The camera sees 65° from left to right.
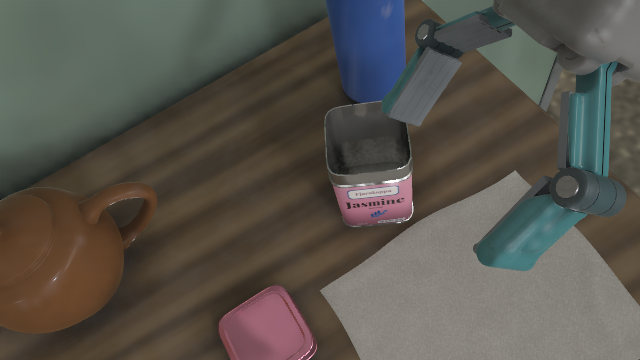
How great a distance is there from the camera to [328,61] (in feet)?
2.094

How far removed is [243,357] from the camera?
46.5 cm

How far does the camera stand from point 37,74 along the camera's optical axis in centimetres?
54.6

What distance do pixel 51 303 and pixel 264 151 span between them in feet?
0.875

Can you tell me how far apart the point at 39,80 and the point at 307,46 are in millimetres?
316

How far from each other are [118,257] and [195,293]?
0.085 meters

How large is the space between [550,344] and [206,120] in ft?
1.467

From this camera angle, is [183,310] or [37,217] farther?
[183,310]

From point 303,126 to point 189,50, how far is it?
17.6 centimetres

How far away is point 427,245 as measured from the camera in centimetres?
50.2

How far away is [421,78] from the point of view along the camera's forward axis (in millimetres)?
271

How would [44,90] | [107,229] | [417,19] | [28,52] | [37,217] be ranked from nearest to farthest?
[37,217]
[107,229]
[28,52]
[44,90]
[417,19]

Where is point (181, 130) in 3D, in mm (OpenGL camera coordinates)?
(-172, 62, -625)

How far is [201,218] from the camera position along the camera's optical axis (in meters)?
0.561

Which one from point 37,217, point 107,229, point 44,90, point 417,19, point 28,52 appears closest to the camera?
point 37,217

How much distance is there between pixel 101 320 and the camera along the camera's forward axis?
1.719 feet

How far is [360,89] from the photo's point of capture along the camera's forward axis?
558mm

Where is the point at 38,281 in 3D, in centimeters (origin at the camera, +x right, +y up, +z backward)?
(-24.3, -8.8, -43.4)

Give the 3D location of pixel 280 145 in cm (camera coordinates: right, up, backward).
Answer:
(-4.6, 4.0, -59.0)

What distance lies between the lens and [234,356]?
1.528 ft

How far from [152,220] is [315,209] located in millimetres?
188

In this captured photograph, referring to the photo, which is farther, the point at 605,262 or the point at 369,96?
the point at 369,96

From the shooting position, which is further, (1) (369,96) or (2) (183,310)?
(1) (369,96)
